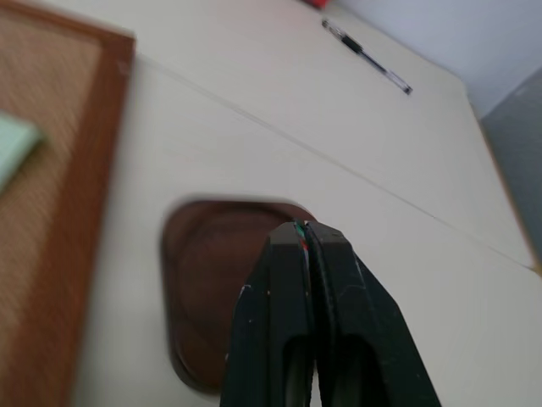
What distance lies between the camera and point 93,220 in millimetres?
133

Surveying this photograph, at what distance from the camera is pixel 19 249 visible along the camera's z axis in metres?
0.118

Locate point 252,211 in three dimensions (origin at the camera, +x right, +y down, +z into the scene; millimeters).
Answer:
(-8, 4, 174)

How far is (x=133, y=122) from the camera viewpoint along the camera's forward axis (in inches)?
7.42

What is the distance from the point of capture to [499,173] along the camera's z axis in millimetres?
392

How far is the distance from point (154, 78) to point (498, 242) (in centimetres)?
31.2

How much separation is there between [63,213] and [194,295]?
62mm

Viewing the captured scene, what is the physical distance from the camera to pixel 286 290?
6.5 centimetres

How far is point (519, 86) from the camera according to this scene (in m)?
0.532

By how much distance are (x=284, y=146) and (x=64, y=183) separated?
0.144 metres

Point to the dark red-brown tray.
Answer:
[211,288]

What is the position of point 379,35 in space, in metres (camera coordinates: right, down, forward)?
(0.180, -0.268, 0.525)

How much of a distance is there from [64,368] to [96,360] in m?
0.014

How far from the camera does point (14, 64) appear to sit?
167 mm

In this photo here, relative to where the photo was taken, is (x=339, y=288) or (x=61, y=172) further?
(x=61, y=172)

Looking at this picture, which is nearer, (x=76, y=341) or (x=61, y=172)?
(x=76, y=341)

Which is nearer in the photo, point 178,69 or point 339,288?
point 339,288

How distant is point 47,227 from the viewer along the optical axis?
0.126 m
